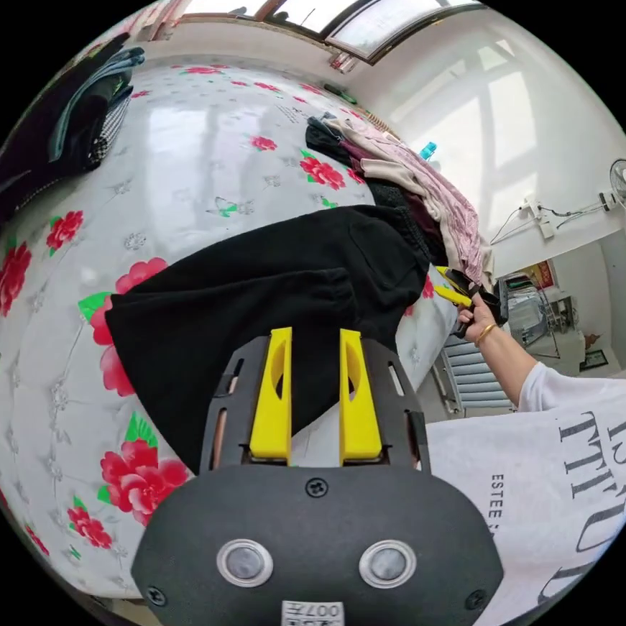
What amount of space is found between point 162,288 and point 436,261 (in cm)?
80.7

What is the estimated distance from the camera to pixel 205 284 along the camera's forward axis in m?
0.24

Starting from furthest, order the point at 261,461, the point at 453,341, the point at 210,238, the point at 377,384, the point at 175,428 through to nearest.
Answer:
the point at 453,341
the point at 210,238
the point at 175,428
the point at 377,384
the point at 261,461

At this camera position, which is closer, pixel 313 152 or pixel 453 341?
pixel 313 152

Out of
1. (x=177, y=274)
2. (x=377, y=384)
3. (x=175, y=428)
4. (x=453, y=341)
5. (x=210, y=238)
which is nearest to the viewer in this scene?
(x=377, y=384)

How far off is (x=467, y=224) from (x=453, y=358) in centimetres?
142.0

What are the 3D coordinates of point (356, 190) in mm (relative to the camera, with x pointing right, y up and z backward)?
(125, 370, -541)

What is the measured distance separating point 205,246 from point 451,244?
0.78m

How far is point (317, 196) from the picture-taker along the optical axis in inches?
17.12

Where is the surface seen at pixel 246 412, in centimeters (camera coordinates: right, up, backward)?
(-2.6, -3.8, -6.9)

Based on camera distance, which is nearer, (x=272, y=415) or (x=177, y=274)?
(x=272, y=415)

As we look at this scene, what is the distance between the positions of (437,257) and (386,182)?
0.33 metres

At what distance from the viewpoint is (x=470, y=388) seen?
4.835 ft

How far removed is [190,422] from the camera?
192 mm

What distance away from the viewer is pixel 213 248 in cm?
24.9

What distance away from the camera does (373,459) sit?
5.7 centimetres

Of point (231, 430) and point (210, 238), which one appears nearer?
point (231, 430)

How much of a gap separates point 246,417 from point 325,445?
9.89 inches

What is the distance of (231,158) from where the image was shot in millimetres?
350

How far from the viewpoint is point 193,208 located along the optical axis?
278mm

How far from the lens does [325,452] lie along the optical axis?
25.5 centimetres

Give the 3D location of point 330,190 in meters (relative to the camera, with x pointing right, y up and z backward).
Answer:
(0.041, 0.315, -0.470)

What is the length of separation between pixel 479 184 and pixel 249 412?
5.588 feet
